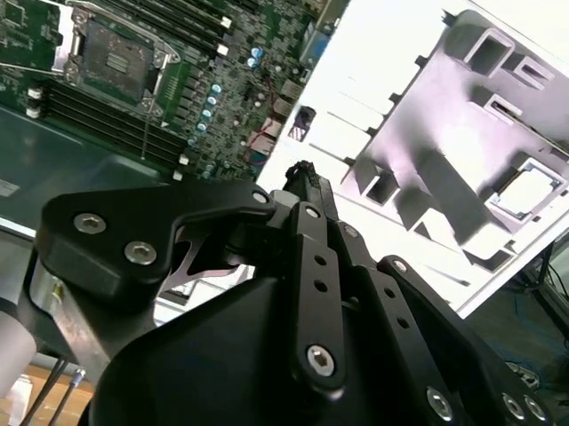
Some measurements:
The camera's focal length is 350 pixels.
Need depth of the spot at pixel column 398, row 198 from the camera.

40.4cm

Next: the spot at pixel column 356, row 170 or the spot at pixel column 104, row 347, which is closer to the camera?

the spot at pixel column 104, row 347

how about the spot at pixel column 105, row 363, is it farther than 3cm from the camera
Yes or no?

yes

Camera-to-spot at pixel column 317, row 42 range?

20.8cm

